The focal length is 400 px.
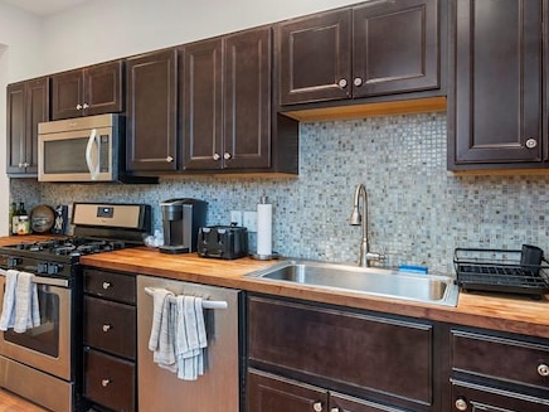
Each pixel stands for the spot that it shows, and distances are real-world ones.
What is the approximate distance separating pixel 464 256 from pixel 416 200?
35cm

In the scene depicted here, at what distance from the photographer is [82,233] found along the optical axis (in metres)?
3.14

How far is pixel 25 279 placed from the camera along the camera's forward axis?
2338 millimetres

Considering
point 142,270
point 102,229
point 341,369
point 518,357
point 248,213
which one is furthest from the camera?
point 102,229

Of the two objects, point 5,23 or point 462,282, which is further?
point 5,23

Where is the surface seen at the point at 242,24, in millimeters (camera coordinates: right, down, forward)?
(-215, -1182, 2576)

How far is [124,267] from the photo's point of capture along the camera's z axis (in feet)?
7.03

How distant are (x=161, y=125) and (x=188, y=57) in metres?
0.45

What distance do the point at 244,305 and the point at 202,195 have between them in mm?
1107

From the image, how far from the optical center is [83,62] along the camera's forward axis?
329cm

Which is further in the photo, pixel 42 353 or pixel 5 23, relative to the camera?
pixel 5 23

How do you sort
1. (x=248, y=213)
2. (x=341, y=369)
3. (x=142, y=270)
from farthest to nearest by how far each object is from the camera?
(x=248, y=213) → (x=142, y=270) → (x=341, y=369)

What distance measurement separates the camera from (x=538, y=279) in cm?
164

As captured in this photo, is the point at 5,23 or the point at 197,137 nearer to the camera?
the point at 197,137

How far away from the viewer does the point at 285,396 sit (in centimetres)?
175

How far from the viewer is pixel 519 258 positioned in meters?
1.93

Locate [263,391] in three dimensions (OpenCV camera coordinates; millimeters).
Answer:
(-53, 825, 1792)

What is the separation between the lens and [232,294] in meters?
1.84

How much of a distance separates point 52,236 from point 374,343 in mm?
2840

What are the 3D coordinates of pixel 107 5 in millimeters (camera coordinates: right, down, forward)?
(-1367, -1636, 3145)

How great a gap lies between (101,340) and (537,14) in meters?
2.58

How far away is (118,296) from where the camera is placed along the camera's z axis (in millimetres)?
2164

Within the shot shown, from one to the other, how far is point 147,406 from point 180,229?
102cm
